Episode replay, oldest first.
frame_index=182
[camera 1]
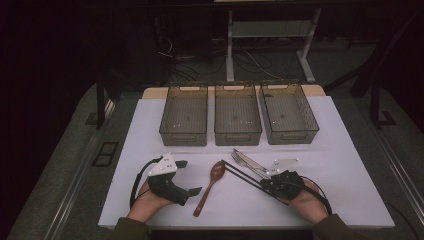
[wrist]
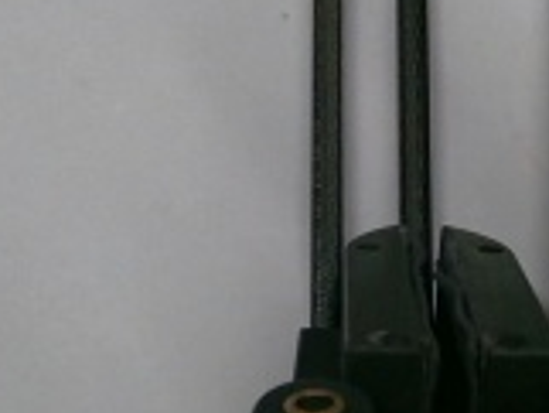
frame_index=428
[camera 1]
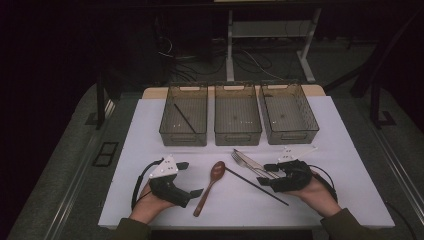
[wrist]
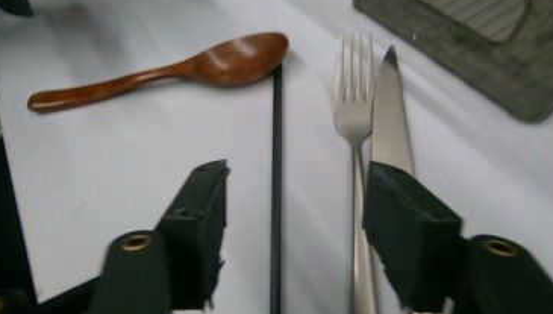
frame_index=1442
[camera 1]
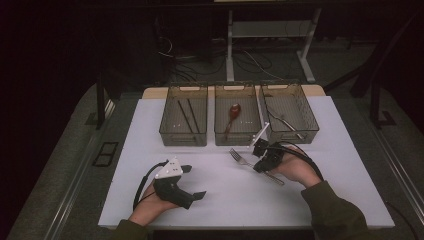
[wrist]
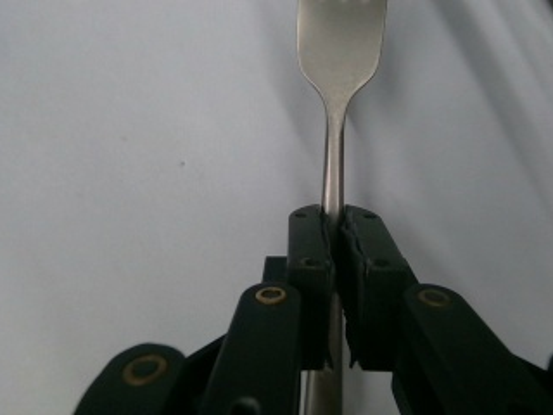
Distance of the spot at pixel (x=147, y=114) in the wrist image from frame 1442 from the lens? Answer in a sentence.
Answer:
The spot at pixel (x=147, y=114) in the wrist image from frame 1442 has a depth from the camera of 12.7 centimetres.
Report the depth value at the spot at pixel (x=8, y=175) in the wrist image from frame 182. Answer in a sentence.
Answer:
The estimated depth of the spot at pixel (x=8, y=175) in the wrist image from frame 182 from the camera is 12.5 centimetres.
